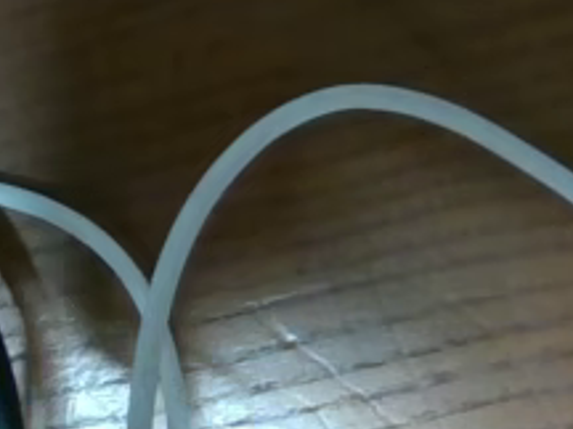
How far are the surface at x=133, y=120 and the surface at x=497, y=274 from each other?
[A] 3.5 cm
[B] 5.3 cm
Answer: [B] 5.3 cm
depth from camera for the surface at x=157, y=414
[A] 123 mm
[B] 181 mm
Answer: [A] 123 mm
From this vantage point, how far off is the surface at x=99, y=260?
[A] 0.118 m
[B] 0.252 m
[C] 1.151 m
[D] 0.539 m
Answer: [A] 0.118 m
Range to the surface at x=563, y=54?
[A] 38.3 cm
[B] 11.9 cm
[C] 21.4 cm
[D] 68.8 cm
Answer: [B] 11.9 cm
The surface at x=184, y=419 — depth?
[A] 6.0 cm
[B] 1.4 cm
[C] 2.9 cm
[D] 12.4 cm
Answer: [D] 12.4 cm
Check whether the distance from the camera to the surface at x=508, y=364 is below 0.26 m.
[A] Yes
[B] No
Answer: [A] Yes
